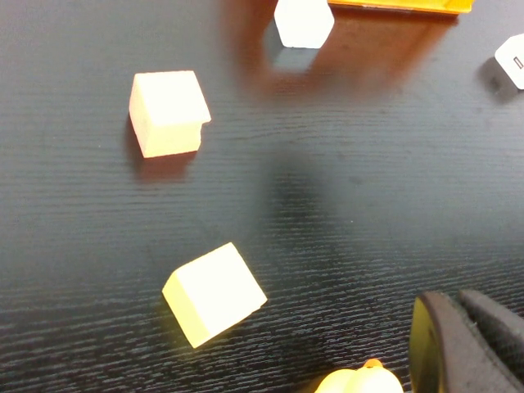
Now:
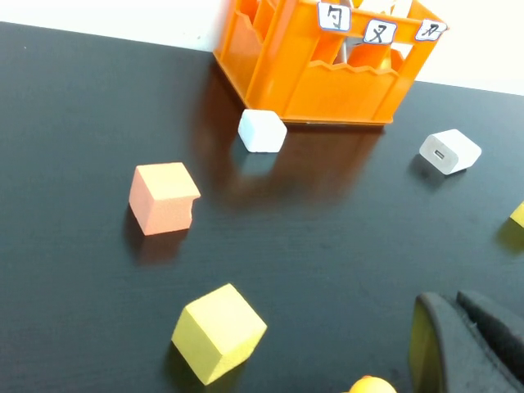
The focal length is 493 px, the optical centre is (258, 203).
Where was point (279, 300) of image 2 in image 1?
[291, 247]
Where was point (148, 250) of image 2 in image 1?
[146, 177]
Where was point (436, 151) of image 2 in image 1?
[515, 58]
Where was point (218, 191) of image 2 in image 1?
[238, 101]
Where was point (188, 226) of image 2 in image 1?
[197, 148]
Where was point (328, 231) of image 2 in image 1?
[363, 160]
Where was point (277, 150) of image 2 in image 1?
[319, 46]
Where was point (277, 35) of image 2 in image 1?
out of view
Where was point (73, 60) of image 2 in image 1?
out of view
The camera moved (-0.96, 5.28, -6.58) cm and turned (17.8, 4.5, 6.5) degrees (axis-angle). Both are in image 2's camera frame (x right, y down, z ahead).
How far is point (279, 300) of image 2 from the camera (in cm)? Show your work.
In image 1: (291, 247)
Lens distortion: small
Without the rotation = (291, 247) rotated by (-17.8, -4.5, -6.5) degrees = (267, 408)
Disparity in y = 408 - 300 = 108 px
Pixels from centre = 408 - 203 = 205 px
Depth = (focal length × move down - pixels from centre × move ahead) / disparity = (493 × 5.28 - 205 × (-6.58)) / 108 = (2603.04 - (-1348.9)) / 108 = 3951.94 / 108 = 36.6 cm
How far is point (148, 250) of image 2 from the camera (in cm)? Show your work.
In image 1: (146, 177)
Lens distortion: small
Without the rotation = (146, 177) rotated by (-17.8, -4.5, -6.5) degrees = (106, 350)
Disparity in y = 350 - 250 = 100 px
Pixels from centre = 350 - 203 = 147 px
Depth = (focal length × move down - pixels from centre × move ahead) / disparity = (493 × 5.28 - 147 × (-6.58)) / 100 = (2603.04 - (-967.26)) / 100 = 3570.3 / 100 = 35.7 cm
